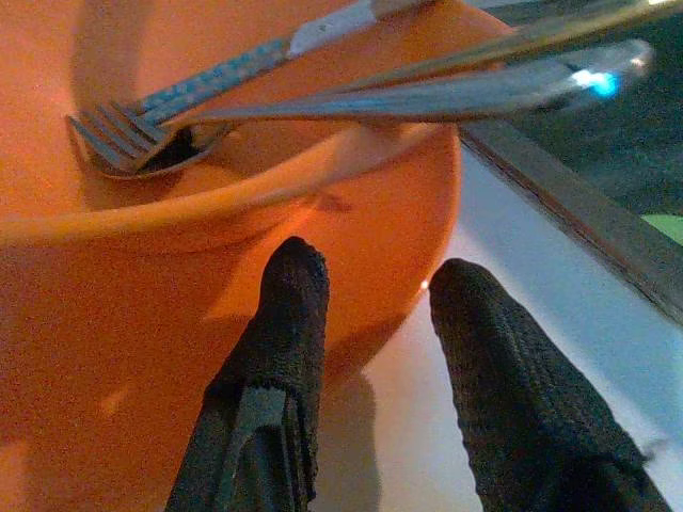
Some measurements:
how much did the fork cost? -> can't tell from the photo
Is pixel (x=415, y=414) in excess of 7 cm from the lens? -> Yes.
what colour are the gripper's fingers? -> black
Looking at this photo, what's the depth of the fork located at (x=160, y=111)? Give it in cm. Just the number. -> 16.3
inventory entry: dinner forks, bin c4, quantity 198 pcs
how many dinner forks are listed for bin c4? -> 198 pcs
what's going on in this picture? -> a gripper with two black fingers is next to an orange container that has a fork and other utensils in it, on a white surface.
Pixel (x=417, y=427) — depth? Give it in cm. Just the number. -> 10.7
